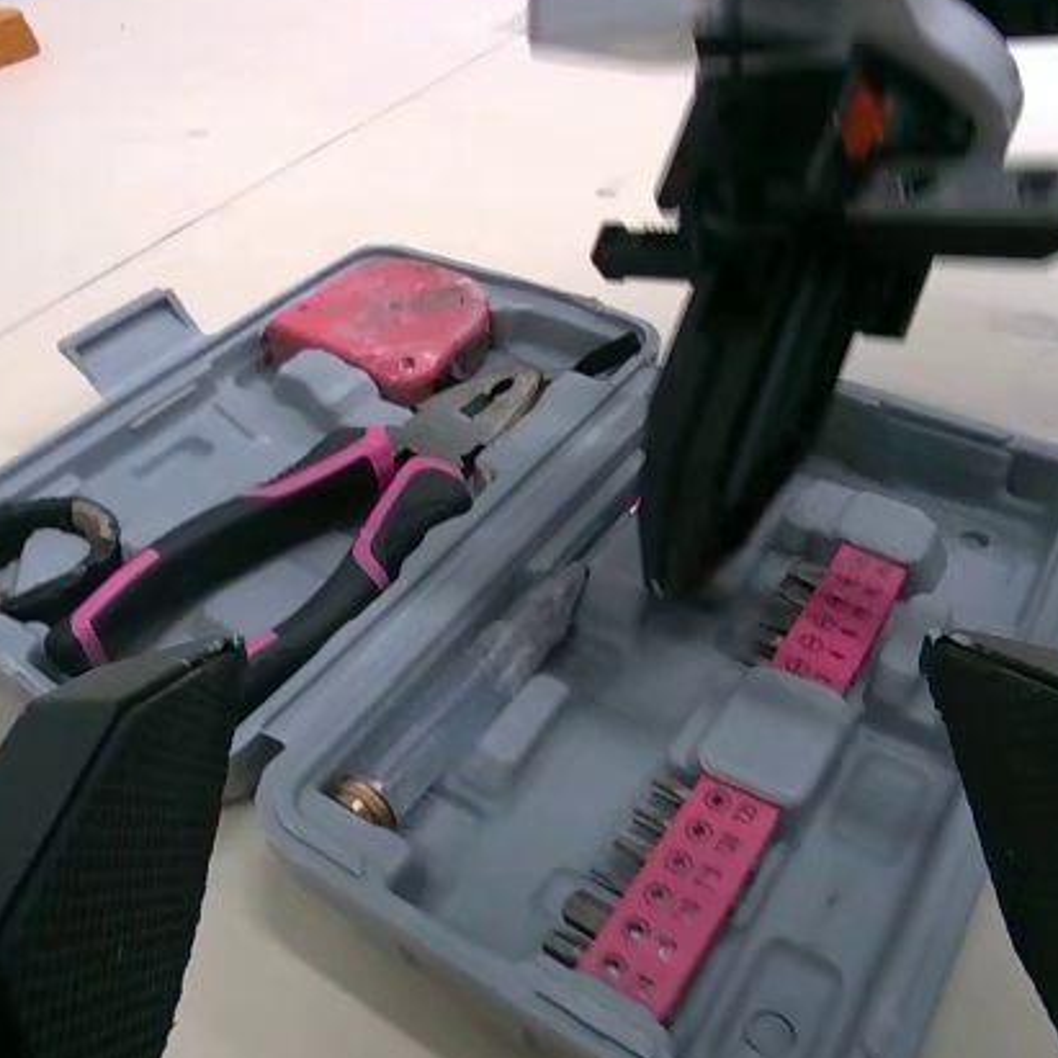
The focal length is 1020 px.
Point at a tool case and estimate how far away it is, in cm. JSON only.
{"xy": [987, 513], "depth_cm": 25.2}
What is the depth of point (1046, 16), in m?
0.196
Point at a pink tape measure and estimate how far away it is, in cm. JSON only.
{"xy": [377, 320], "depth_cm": 31.5}
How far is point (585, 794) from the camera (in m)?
0.190
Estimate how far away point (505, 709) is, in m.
0.202
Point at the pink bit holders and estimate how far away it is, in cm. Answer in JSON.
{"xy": [701, 881], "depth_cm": 16.9}
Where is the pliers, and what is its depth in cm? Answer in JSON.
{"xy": [269, 513], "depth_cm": 24.8}
